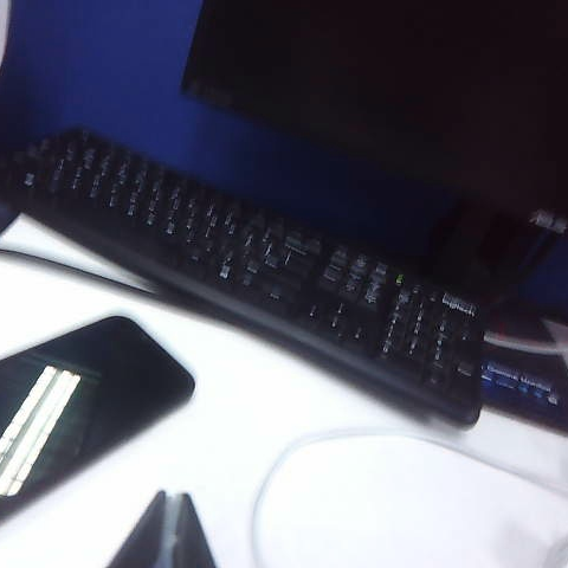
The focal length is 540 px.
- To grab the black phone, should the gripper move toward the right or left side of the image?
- Left
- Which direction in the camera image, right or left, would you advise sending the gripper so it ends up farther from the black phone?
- Right
